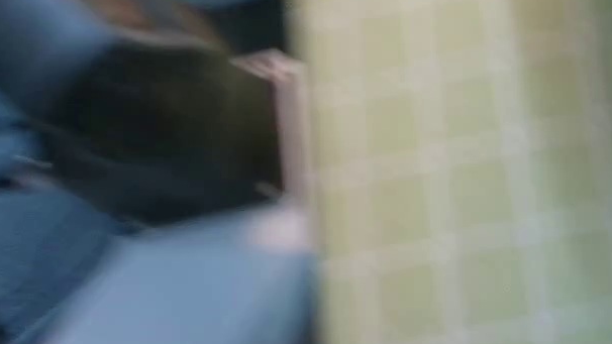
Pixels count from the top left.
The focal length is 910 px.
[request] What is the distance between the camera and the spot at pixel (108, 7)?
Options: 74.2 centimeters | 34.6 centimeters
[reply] 34.6 centimeters
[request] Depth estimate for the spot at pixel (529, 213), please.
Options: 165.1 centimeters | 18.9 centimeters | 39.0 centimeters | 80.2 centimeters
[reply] 39.0 centimeters
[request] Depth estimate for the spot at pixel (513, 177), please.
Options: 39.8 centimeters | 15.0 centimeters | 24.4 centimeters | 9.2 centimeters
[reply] 39.8 centimeters
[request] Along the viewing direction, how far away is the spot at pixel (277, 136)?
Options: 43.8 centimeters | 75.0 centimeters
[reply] 43.8 centimeters
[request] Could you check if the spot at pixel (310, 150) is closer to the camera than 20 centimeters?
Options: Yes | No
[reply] No
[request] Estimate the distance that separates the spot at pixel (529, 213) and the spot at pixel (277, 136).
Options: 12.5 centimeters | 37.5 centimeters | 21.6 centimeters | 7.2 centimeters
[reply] 12.5 centimeters
